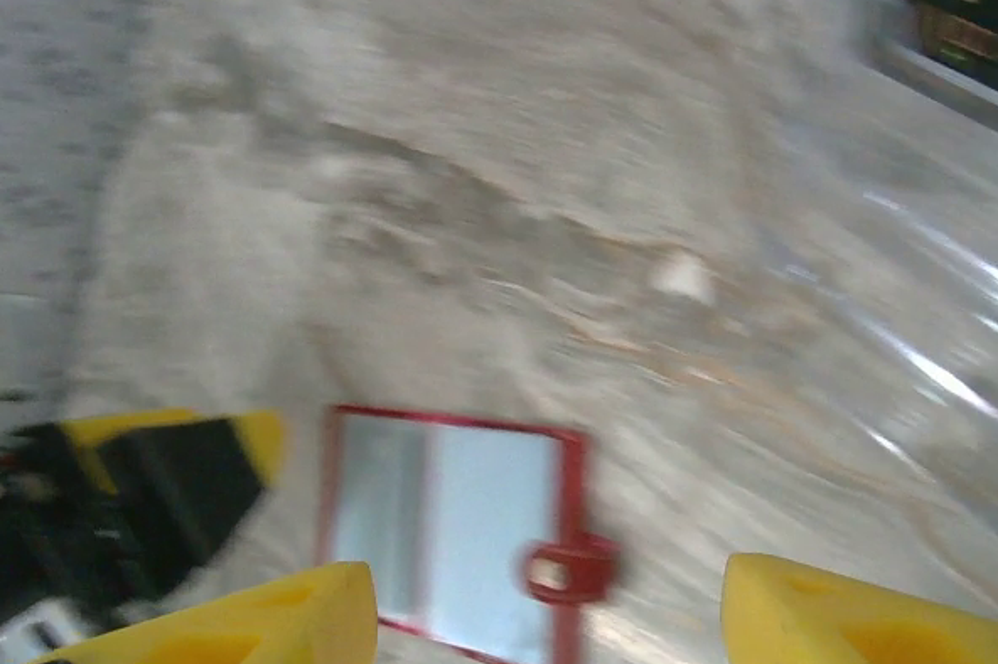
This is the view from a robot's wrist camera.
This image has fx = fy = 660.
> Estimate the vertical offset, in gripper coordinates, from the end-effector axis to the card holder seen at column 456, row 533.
Down by 5.4 inches
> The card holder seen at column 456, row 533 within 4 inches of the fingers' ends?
No
